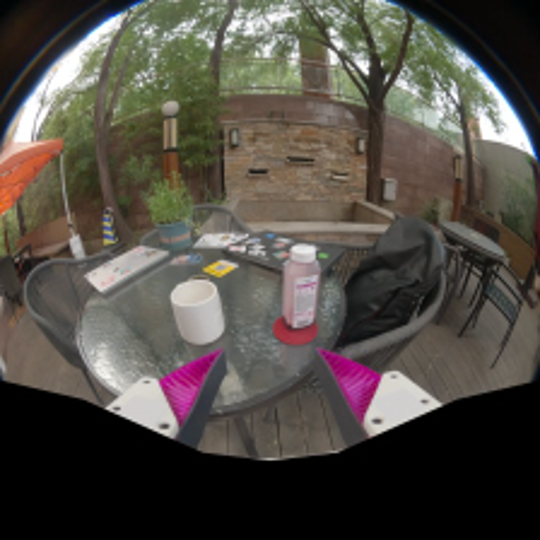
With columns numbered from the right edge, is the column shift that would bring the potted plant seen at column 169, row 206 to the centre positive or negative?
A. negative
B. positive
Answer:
A
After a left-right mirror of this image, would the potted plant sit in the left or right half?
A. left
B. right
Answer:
B
